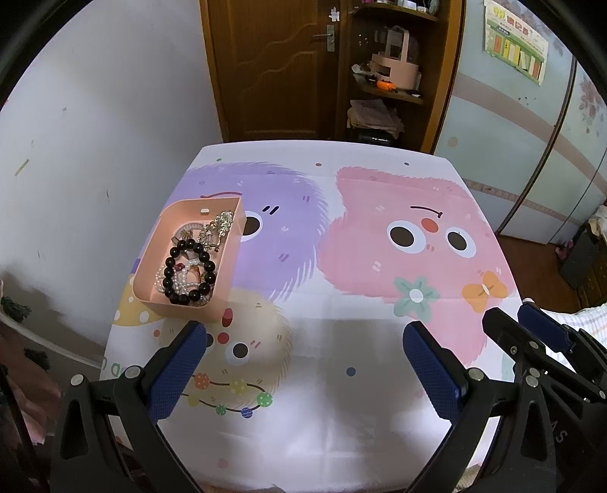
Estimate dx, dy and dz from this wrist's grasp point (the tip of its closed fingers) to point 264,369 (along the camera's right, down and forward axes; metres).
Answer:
(-0.041, 0.089, 0.106)

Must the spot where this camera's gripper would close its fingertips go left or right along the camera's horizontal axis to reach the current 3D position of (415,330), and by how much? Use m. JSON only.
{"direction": "right", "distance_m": 0.053}

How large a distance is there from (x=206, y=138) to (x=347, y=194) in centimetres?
135.3

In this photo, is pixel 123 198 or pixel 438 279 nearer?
pixel 438 279

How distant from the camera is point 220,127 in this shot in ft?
4.835

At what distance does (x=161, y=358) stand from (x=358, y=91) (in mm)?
1625

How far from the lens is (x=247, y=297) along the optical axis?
288mm

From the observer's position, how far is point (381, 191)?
0.411 metres

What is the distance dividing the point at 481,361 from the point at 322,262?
0.270 meters

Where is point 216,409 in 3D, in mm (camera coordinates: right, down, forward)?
(-95, 167, 206)

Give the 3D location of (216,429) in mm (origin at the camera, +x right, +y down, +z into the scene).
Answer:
(-94, 187, 192)

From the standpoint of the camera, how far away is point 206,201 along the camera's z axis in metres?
0.331

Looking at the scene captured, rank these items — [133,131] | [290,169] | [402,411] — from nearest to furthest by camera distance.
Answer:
1. [402,411]
2. [290,169]
3. [133,131]

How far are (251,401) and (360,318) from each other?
160mm

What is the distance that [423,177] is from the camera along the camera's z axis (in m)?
0.448

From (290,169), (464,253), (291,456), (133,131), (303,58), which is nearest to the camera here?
(291,456)

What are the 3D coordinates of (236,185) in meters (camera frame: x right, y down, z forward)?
(-0.127, -0.139, 0.422)

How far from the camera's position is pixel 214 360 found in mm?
239

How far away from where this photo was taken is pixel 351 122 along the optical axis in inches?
44.68

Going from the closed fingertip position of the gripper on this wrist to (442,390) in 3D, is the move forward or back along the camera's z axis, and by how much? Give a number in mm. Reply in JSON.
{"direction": "back", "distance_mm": 66}

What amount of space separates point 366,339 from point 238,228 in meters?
0.228

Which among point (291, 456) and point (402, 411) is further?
point (402, 411)

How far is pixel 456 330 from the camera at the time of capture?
0.832 feet

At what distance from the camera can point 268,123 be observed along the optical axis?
58.09 inches

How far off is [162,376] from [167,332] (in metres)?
0.234

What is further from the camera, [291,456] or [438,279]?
[438,279]

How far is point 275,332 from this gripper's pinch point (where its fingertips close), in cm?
14.5
